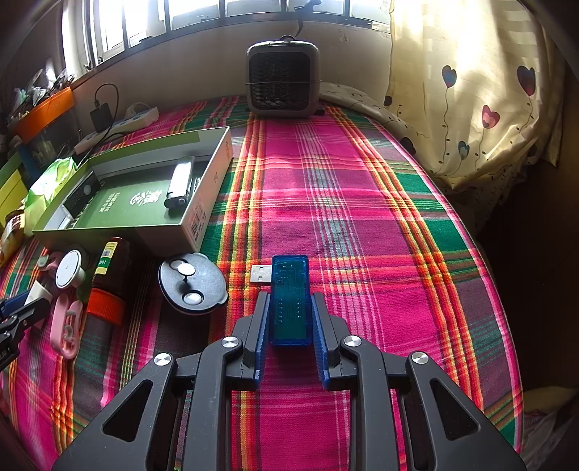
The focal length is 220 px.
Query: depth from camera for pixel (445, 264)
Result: 14.3 centimeters
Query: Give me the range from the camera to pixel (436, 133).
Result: 32.1 centimeters
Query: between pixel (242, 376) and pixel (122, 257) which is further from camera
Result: pixel (122, 257)
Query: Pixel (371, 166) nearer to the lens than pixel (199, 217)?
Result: nope
